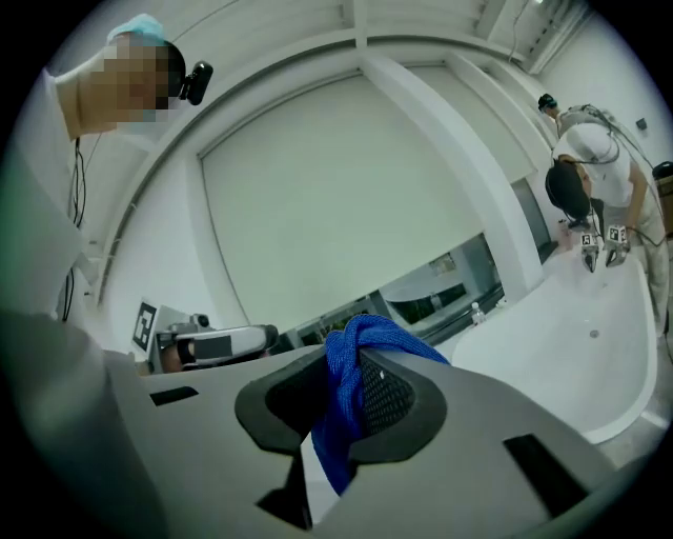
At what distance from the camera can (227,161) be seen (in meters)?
0.875

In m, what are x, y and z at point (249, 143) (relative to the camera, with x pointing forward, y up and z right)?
(0.863, 0.875, -0.633)

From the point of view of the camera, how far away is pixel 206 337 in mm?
114

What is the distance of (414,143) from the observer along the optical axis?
77.0 centimetres

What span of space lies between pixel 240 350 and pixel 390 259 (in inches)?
29.27

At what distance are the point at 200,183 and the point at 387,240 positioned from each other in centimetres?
133.6

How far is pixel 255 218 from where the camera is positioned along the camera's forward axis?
0.838 meters

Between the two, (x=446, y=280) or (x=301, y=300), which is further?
(x=446, y=280)

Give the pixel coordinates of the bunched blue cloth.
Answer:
(369, 331)

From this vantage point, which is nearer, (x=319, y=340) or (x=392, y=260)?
(x=392, y=260)

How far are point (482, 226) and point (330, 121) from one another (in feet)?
3.737

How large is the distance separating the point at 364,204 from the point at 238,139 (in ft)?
3.582

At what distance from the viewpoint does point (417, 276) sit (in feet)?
4.590

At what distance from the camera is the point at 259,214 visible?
0.837 meters

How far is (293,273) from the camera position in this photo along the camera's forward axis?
810 mm

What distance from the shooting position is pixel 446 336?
847 millimetres

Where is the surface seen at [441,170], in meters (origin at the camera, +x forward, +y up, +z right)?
(0.754, 0.575, 0.595)
